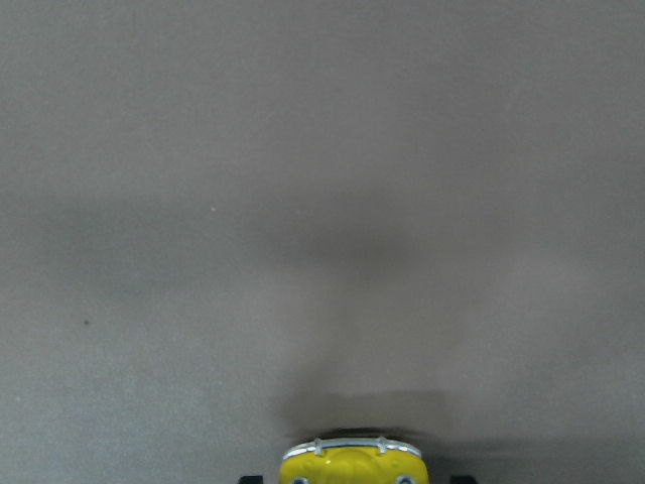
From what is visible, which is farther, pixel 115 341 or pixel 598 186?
pixel 115 341

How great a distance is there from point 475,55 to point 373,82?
23 millimetres

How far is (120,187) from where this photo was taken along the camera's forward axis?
0.120 meters

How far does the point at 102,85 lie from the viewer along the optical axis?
0.110 m

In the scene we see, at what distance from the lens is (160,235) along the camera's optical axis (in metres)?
0.126

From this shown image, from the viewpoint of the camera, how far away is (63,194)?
12.2 centimetres

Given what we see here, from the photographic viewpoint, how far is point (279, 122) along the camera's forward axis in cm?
11.2

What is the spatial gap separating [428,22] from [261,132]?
1.77 inches

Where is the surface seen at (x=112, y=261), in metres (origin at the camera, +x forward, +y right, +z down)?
(0.130, -0.058, 0.005)

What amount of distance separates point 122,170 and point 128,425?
88 mm

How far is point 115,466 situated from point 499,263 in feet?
0.481

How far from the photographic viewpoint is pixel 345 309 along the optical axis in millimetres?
134

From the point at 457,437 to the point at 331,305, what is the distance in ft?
0.214

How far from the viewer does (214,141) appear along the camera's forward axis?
0.115m

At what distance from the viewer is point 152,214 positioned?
4.86 inches

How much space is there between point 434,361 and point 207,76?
0.331 feet

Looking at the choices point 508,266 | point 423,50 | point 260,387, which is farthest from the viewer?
point 260,387

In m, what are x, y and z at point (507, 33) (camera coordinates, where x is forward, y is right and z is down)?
(0.102, 0.040, -0.046)

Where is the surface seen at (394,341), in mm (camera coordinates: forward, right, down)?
(138, 21, 29)

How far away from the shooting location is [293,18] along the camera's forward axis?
0.102 metres

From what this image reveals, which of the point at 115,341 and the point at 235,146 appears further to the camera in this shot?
the point at 115,341

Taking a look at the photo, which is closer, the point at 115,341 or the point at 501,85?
the point at 501,85

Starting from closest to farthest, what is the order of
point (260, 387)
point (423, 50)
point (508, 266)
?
point (423, 50) < point (508, 266) < point (260, 387)
